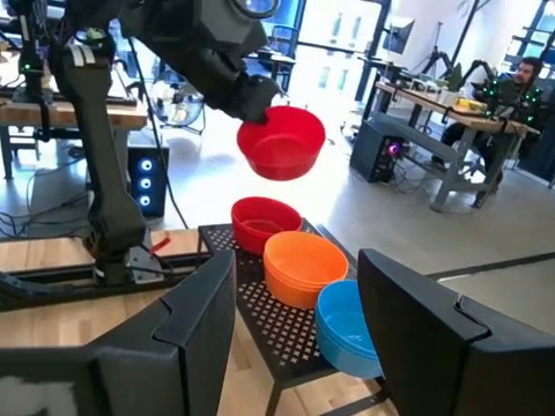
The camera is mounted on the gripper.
distance from camera to the red mini bowl at pixel (280,143) = 46.7 centimeters
width (the red mini bowl at pixel (280,143)) = 10.2 centimeters
the blue bowl at pixel (339,313) distance to camera = 49.2 centimeters
